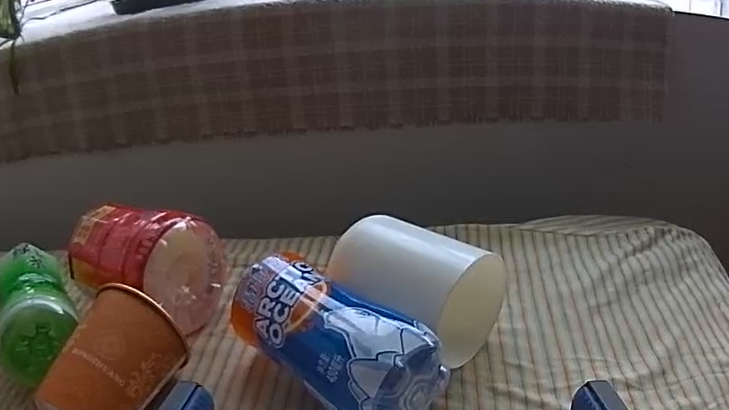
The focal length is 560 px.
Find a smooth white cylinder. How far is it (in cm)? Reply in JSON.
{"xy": [431, 277], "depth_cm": 30.1}
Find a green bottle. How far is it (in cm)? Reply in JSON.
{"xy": [36, 317], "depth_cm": 29.0}
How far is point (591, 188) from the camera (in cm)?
57.2
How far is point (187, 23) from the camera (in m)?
0.471
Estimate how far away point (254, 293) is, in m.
0.310
